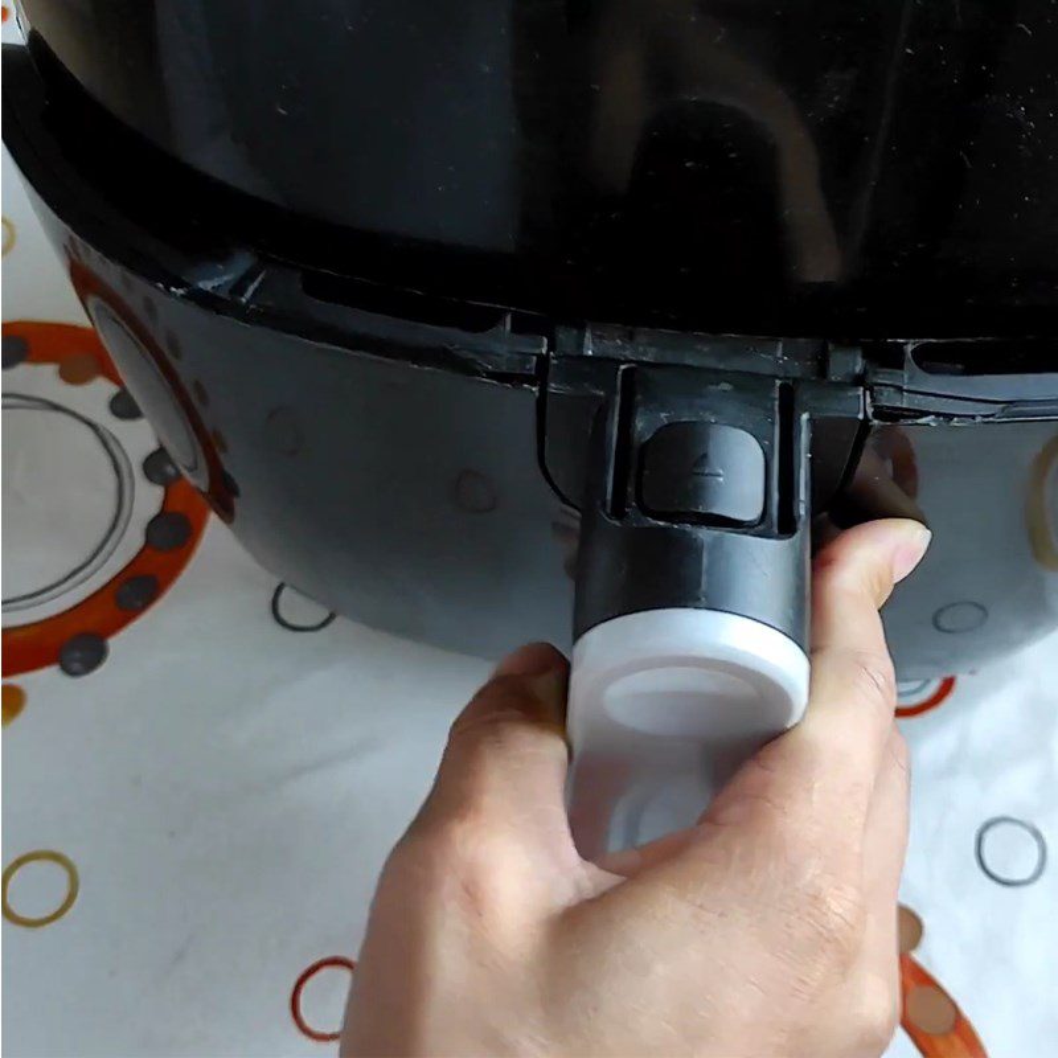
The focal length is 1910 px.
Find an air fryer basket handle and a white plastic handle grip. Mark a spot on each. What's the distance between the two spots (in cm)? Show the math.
Air fryer basket handle: at (684, 598), depth: about 32.4 cm
White plastic handle grip: at (671, 717), depth: about 34.8 cm
Offset across the image: about 2.3 cm
Depth offset = 34.8 - 32.4 = 2.4 cm
Straight-line distance = sqrt(offset across the image^2 + depth offset^2) = sqrt(2.3^2 + 2.4^2) = 3.3 cm
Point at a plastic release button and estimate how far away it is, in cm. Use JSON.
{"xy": [704, 474], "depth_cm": 33.2}
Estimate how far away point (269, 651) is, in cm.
51.9
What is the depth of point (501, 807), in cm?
34.6
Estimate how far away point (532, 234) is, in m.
0.34
